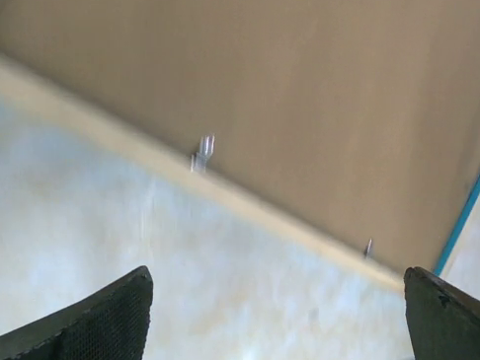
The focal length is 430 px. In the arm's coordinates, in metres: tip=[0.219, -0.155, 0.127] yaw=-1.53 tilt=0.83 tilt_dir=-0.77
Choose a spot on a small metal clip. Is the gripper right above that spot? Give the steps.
Small metal clip: pixel (200, 157)
Where the gripper would land: (149, 202)
Offset right in the image ≈ 0.033 m
Offset up in the image ≈ 0.022 m
Image right, in the arm's axes = (cos(yaw), sin(yaw)) = (cos(-1.53), sin(-1.53)) = (0.041, -0.999)
Image up, in the arm's axes = (-sin(yaw), cos(yaw)) = (0.999, 0.041)
Move = offset right × image right + offset up × image up = 0.033 × (0.041, -0.999) + 0.022 × (0.999, 0.041) = (0.023, -0.032) m
Target = tip + move = (0.219, -0.155) + (0.023, -0.032) = (0.242, -0.187) m
Distance to move = √(0.023² + (-0.032)²) = 0.039 m
Lined up (within 0.02 m)? 0.039 ≥ 0.02, so no
